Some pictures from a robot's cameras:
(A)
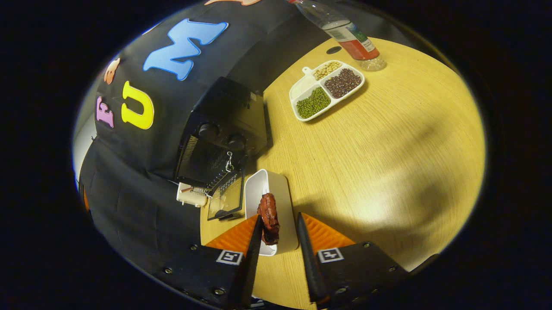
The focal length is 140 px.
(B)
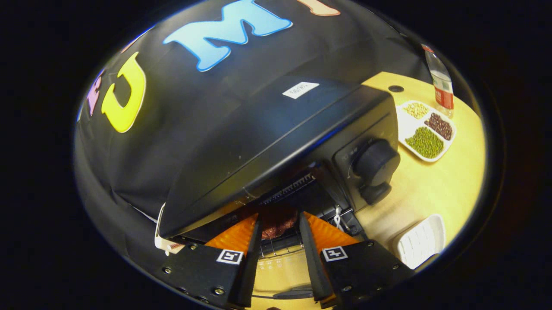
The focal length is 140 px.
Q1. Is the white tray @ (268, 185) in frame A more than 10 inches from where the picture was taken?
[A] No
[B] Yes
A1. A

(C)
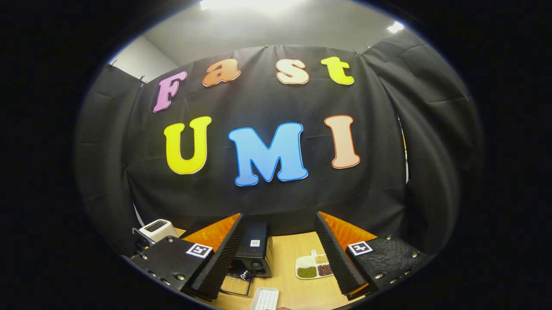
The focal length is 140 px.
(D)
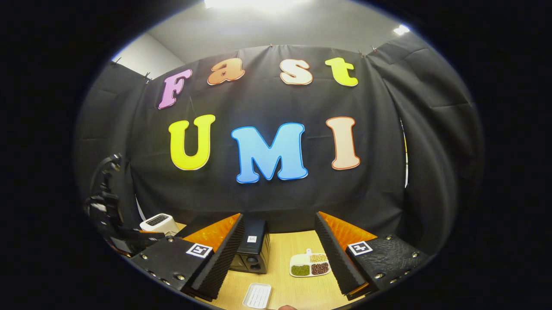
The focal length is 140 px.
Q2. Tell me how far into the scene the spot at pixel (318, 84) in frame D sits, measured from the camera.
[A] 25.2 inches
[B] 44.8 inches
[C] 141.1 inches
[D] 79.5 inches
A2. A

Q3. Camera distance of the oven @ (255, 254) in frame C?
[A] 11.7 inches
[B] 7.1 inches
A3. A

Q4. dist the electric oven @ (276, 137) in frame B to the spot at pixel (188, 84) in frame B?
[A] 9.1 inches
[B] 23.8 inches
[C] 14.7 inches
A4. C

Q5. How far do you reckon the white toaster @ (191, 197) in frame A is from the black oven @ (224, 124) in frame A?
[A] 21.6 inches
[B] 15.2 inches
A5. A

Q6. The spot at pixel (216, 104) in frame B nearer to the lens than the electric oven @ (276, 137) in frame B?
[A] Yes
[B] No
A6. B

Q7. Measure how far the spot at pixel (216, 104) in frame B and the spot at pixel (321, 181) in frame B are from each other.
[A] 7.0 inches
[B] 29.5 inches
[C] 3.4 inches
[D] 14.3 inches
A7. D

